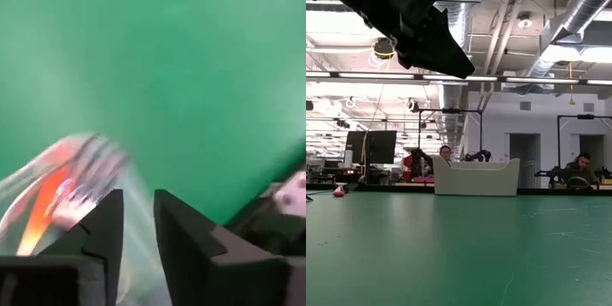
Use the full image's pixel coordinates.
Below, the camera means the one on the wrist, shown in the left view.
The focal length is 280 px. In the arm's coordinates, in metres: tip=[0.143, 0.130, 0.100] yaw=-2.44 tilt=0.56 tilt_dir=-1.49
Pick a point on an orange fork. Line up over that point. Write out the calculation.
Orange fork: at (40, 215)
Spot straight below the gripper: (79, 190)
Offset right in the image: about -0.028 m
Offset up in the image: about -0.018 m
Image right, in the arm's axes = (cos(yaw), sin(yaw)) = (cos(-2.44), sin(-2.44)) = (-0.764, -0.645)
Image up, in the arm's axes = (-sin(yaw), cos(yaw)) = (0.645, -0.764)
Move = offset right * image right + offset up * image up = -0.028 * (-0.764, -0.645) + (-0.018) * (0.645, -0.764) = (0.010, 0.032) m
Target = tip + move = (0.143, 0.130) + (0.010, 0.032) = (0.153, 0.162) m
Distance to move = sqrt(0.010^2 + 0.032^2) = 0.034 m
Lined up to begin with (within 0.02 m)? 0.034 >= 0.02, so no
